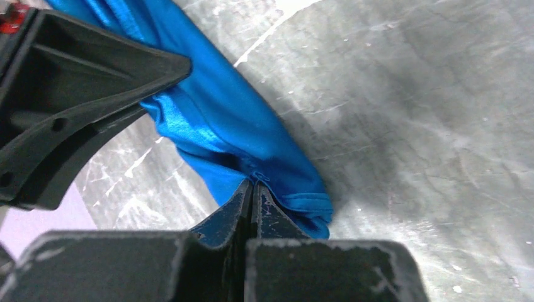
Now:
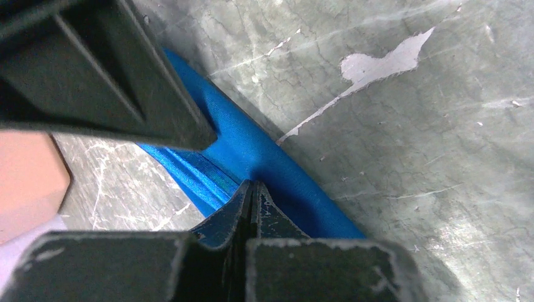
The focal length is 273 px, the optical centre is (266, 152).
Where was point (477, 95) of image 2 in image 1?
[366, 20]
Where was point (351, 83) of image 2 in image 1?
[282, 13]
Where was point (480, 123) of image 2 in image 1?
[368, 44]
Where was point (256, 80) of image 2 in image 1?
[216, 12]
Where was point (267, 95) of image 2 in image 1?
[224, 27]
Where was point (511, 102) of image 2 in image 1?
[387, 26]
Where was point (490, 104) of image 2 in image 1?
[374, 28]
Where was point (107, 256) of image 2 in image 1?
on the gripper
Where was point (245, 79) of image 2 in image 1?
[208, 12]
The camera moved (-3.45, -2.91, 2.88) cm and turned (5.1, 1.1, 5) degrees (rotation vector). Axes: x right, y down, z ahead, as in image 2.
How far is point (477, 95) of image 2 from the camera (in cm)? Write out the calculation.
Same point in image 1: (366, 20)
Lens distortion: small
Without the rotation = (366, 20) rotated by (-5.1, -1.1, -5) degrees = (346, 42)
Disparity in x = 346 - 477 = -131 px
Pixels from centre = 346 - 266 = 80 px
Depth = (focal length * move right - pixels from centre * move ahead) / disparity = (273 * (-3.45) - 80 * 2.88) / (-131) = (-941.85 - 230.4) / (-131) = -1172.25 / (-131) = 8.9 cm
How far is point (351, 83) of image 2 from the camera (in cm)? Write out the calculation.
Same point in image 1: (282, 13)
Lens distortion: small
Without the rotation = (282, 13) rotated by (-5.1, -1.1, -5) degrees = (266, 42)
Disparity in x = 266 - 351 = -85 px
Pixels from centre = 266 - 266 = 0 px
Depth = (focal length * move right - pixels from centre * move ahead) / disparity = (273 * (-3.45) - 0 * 2.88) / (-85) = (-941.85 - 0) / (-85) = -941.85 / (-85) = 11.1 cm
